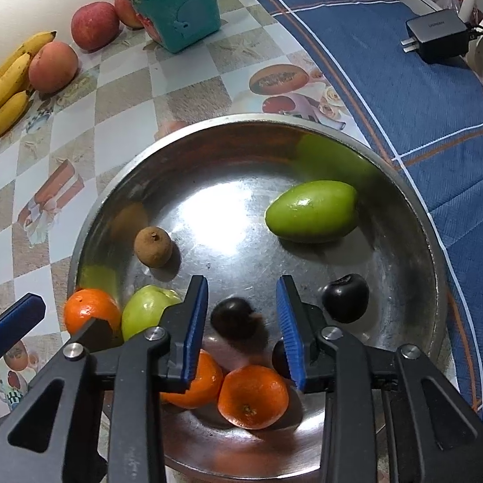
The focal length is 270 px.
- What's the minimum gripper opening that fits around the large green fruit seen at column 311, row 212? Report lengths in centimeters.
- Looks like 3.6 cm.
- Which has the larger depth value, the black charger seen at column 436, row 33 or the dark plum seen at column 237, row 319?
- The black charger is the farther one.
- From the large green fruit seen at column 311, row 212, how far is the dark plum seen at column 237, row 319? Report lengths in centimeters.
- approx 7.2 cm
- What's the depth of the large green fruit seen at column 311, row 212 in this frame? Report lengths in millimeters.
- Approximately 143 mm.
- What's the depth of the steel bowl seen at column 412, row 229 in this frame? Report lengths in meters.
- Approximately 0.135 m.
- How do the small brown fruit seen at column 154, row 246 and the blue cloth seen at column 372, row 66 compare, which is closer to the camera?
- The small brown fruit is closest.
